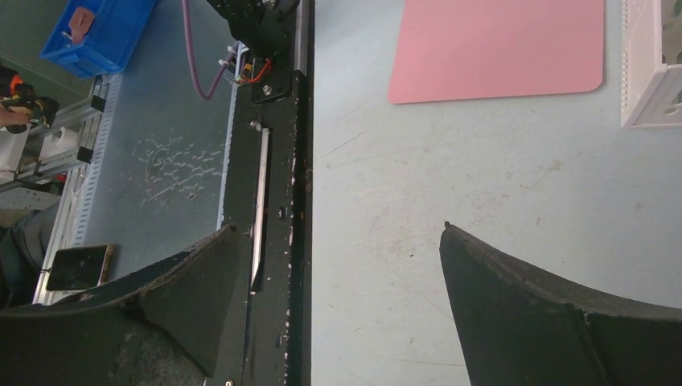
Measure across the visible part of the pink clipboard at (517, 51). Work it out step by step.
True span ≈ 21.9 cm
Opposite edges: (396, 51), (603, 51)
Span in pixels = 603 - 396 = 207 px
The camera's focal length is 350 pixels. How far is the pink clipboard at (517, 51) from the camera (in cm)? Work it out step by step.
Distance = focal length · true span / span in pixels = 350 · 21.9 / 207 = 37.0 cm
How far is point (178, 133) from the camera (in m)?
0.600
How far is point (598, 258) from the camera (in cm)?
29.0
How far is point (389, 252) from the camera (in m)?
0.374
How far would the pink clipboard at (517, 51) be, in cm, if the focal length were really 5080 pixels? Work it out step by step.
Distance = focal length · true span / span in pixels = 5080 · 21.9 / 207 = 537.4 cm
